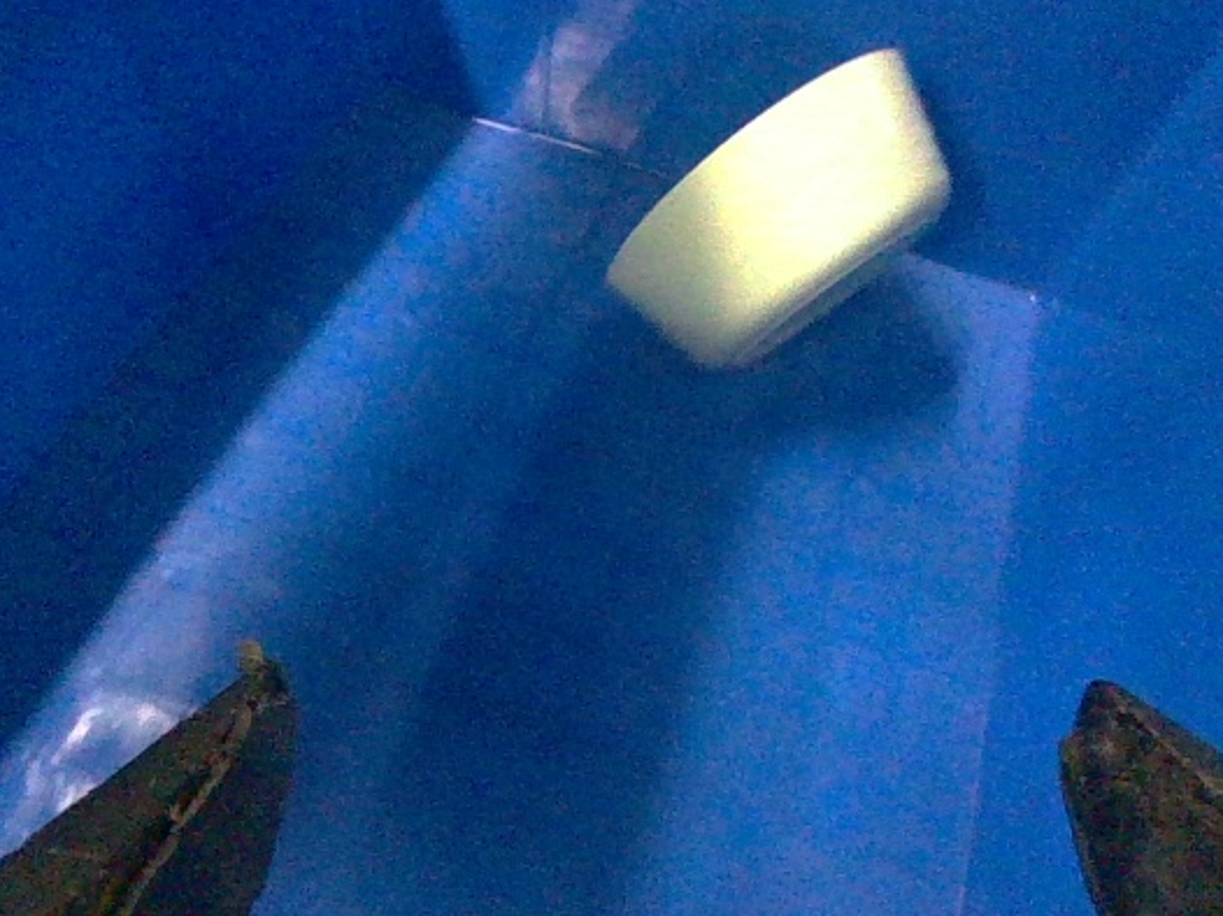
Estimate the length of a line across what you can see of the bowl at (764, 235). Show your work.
True size ~ 10.6 cm
Edges: (652, 323), (923, 112)
Size in the image = sqrt((923 - 652)**2 + (323 - 112)**2) = 343 px
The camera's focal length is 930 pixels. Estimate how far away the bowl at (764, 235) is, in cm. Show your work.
Depth = focal length * true size / size in the image = 930 * 10.6 / 343 = 28.7 cm
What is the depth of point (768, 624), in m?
0.29
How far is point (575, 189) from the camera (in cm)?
38.0
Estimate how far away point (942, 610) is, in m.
0.29
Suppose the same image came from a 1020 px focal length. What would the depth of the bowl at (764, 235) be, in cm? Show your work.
Depth = focal length * true size / size in the image = 1020 * 10.6 / 343 = 31.5 cm
